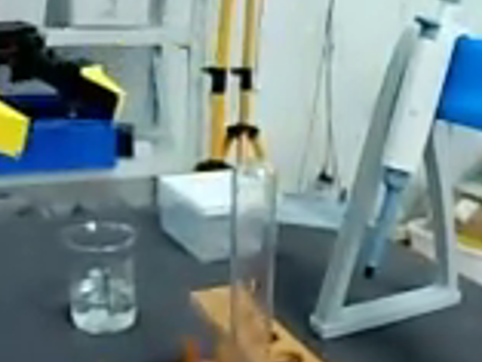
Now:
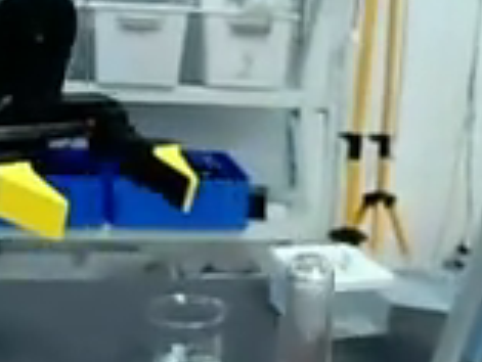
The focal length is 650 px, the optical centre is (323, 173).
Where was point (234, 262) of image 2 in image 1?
[102, 200]
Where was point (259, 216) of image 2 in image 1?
[127, 153]
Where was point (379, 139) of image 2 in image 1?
[241, 73]
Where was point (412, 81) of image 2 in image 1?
[272, 16]
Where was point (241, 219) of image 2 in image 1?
[110, 157]
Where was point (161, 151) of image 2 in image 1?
[87, 72]
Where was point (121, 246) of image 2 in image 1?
out of view
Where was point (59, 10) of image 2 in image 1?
out of view
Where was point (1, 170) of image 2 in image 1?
out of view
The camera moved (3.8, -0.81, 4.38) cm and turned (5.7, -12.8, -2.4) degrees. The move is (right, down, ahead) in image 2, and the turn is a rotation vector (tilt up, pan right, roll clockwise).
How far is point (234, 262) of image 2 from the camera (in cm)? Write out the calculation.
Match in image 1: (102, 200)
Lens distortion: too large to triangulate
Estimated depth ≈ 245.8 cm
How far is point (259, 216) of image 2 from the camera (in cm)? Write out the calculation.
Match in image 1: (127, 153)
Lens distortion: too large to triangulate
Estimated depth ≈ 207.5 cm
